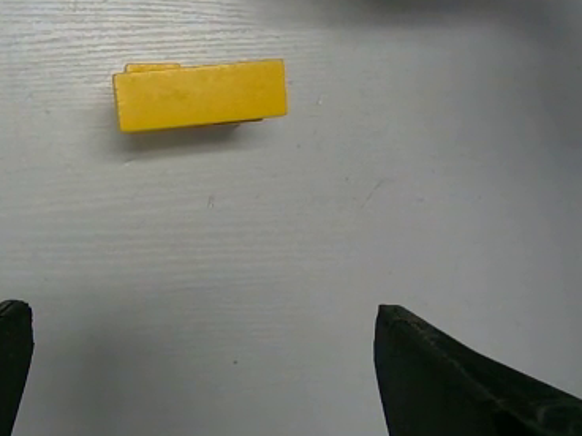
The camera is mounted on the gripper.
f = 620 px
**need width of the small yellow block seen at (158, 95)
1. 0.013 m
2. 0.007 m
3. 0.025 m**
3

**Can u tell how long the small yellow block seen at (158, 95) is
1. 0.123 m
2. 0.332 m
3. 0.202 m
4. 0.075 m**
4

